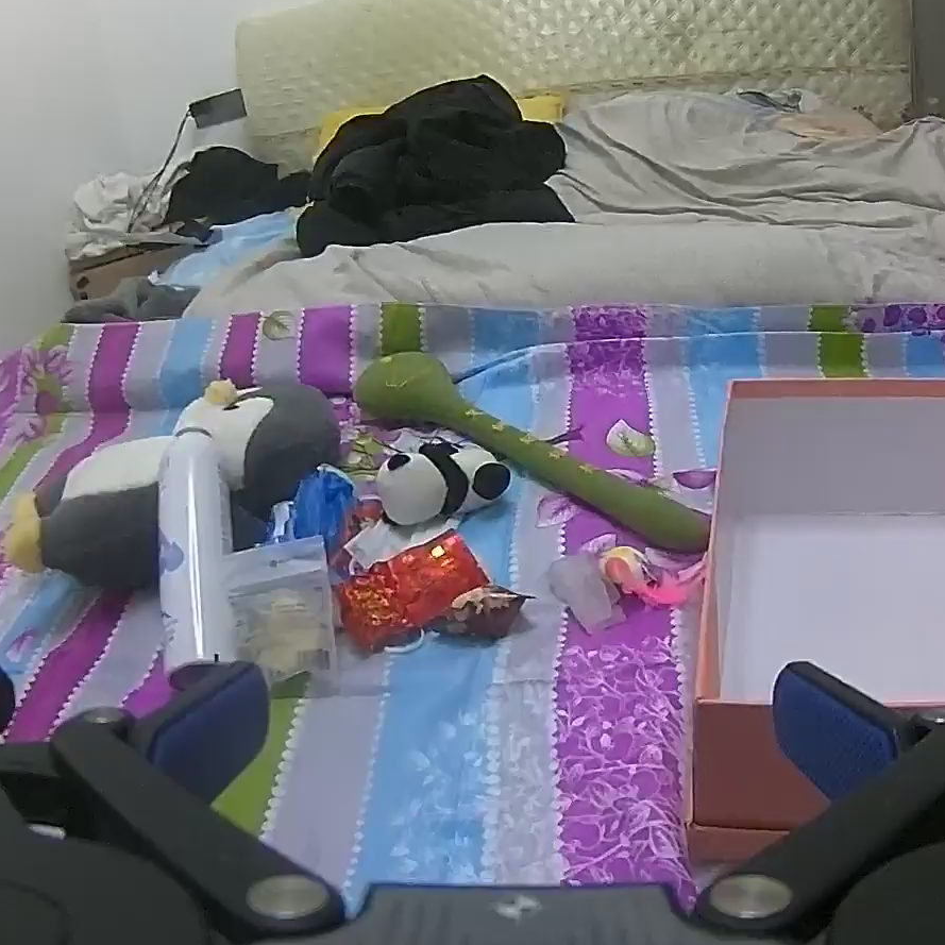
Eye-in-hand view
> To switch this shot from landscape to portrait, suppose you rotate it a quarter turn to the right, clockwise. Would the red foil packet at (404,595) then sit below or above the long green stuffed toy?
above
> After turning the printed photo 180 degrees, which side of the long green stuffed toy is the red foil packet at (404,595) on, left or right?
right
